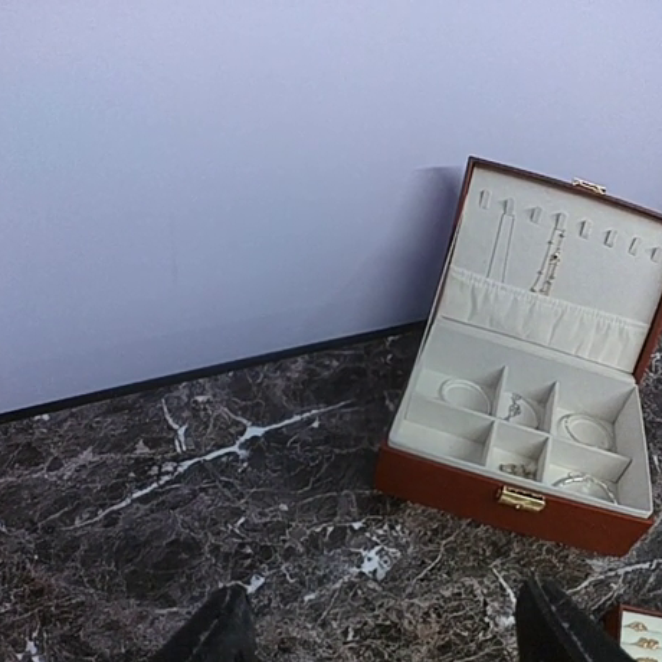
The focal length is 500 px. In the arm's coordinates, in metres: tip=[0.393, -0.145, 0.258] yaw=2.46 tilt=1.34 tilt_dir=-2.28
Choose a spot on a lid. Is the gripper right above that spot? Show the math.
Lid: at (564, 266)
Where the gripper would land: below the image
Error right in the image ~ 0.195 m
Error up in the image ~ 0.372 m
Image right, in the arm's axes = (cos(yaw), sin(yaw)) = (cos(2.46), sin(2.46)) = (-0.777, 0.630)
Image up, in the arm's axes = (-sin(yaw), cos(yaw)) = (-0.630, -0.777)
Move = error right * image right + error up * image up = 0.195 * (-0.777, 0.630) + 0.372 * (-0.630, -0.777) = (-0.386, -0.166) m
Goal = tip + move = (0.393, -0.145) + (-0.386, -0.166) = (0.007, -0.311) m
Distance to move = sqrt((-0.386)**2 + (-0.166)**2) = 0.420 m
Lined up (within 0.02 m)? 0.420 >= 0.02, so no
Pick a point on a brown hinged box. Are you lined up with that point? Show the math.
Brown hinged box: at (520, 435)
Where the gripper would land: below the image
Error right in the image ~ 0.154 m
Error up in the image ~ 0.253 m
Image right, in the arm's axes = (cos(yaw), sin(yaw)) = (cos(2.46), sin(2.46)) = (-0.777, 0.630)
Image up, in the arm's axes = (-sin(yaw), cos(yaw)) = (-0.630, -0.777)
Move = error right * image right + error up * image up = 0.154 * (-0.777, 0.630) + 0.253 * (-0.630, -0.777) = (-0.279, -0.100) m
Goal = tip + move = (0.393, -0.145) + (-0.279, -0.100) = (0.114, -0.245) m
Distance to move = sqrt((-0.279)**2 + (-0.100)**2) = 0.296 m
Lined up (within 0.02 m)? 0.296 >= 0.02, so no
